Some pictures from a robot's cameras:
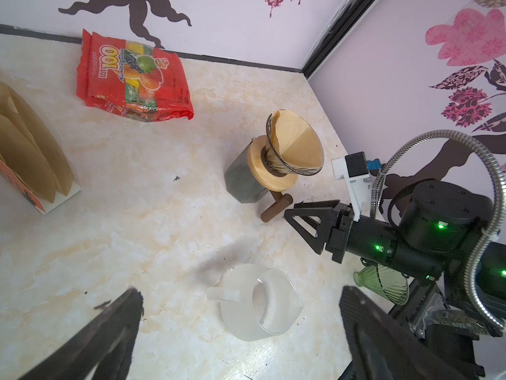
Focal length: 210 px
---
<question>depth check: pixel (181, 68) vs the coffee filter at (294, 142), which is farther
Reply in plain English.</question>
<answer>I think pixel (181, 68).</answer>
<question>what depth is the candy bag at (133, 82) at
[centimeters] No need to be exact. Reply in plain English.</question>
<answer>I'd estimate 35 cm.</answer>
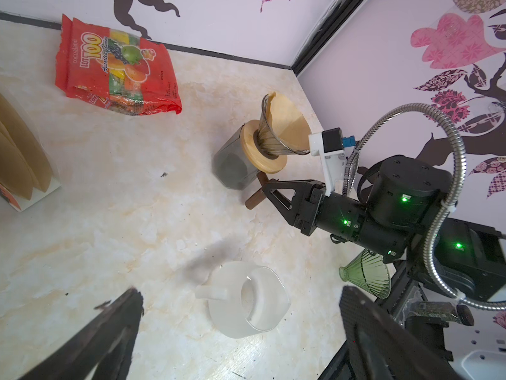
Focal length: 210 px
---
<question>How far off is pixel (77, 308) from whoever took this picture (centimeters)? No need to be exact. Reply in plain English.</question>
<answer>About 25 cm from the camera.</answer>
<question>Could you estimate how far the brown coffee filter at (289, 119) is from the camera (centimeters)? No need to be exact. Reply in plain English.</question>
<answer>Maybe 35 cm.</answer>
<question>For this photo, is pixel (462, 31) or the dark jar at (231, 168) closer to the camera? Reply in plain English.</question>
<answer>The dark jar at (231, 168) is closer.</answer>
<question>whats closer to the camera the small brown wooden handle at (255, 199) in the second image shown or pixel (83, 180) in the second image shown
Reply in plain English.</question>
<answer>That's pixel (83, 180) in the second image shown.</answer>
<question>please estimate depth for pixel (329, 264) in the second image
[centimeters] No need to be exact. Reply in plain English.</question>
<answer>Depth: 52 cm.</answer>
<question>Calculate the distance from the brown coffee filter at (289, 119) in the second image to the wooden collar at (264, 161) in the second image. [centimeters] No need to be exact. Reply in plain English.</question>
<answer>Roughly 8 cm.</answer>
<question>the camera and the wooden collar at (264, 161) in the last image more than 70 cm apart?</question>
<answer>no</answer>
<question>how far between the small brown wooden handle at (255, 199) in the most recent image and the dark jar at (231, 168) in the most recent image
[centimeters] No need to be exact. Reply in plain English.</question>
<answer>Estimated: 7 cm.</answer>
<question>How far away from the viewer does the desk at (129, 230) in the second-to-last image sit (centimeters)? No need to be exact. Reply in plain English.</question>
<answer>31 cm.</answer>
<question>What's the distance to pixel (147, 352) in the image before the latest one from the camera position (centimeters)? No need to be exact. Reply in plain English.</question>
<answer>I'd estimate 27 cm.</answer>
